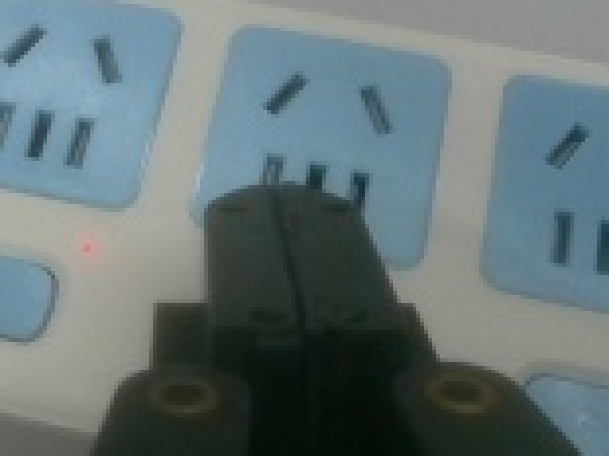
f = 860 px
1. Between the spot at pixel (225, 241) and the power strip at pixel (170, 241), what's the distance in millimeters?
Approx. 35 millimeters
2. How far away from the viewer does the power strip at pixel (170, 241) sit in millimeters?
Approx. 122 millimeters
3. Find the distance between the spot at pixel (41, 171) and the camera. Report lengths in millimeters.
Approx. 124 millimeters
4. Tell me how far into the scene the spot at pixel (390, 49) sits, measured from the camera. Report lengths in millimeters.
Approx. 133 millimeters
